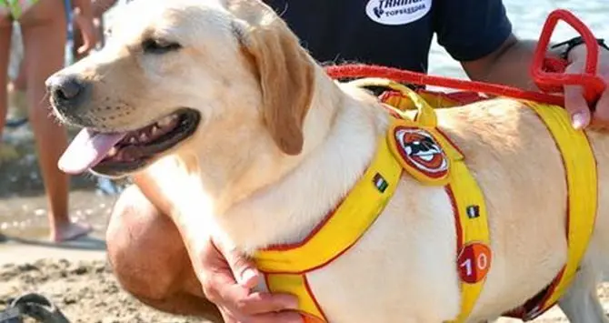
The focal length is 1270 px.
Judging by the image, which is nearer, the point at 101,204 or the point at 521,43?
the point at 521,43

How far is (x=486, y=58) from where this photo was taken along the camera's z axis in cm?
356

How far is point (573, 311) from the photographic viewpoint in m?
3.33

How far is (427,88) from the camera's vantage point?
12.1 ft

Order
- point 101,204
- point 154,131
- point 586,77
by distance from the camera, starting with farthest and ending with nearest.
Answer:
point 101,204, point 586,77, point 154,131

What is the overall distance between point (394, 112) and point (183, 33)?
1.99ft

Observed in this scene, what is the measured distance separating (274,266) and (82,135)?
1.61ft

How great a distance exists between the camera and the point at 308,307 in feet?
8.89

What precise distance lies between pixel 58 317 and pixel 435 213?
1.25 metres

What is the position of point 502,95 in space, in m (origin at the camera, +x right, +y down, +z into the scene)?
(0.48, -0.16, 3.11)

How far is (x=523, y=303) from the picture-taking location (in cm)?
309

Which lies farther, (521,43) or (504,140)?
(521,43)

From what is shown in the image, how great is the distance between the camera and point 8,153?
650 centimetres

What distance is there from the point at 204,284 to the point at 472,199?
2.19ft

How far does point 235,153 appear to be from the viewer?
8.54 ft

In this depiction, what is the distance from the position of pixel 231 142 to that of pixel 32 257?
2567 mm

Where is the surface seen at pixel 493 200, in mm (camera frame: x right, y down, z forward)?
(422, 87, 2852)

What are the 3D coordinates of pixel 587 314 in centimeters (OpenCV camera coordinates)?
(74, 40, 333)

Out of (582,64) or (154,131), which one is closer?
(154,131)

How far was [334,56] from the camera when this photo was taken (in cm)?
352

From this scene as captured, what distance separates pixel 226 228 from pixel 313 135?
282 mm

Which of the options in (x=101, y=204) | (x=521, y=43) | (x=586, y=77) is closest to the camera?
(x=586, y=77)

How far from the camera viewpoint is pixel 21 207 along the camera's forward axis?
19.0ft
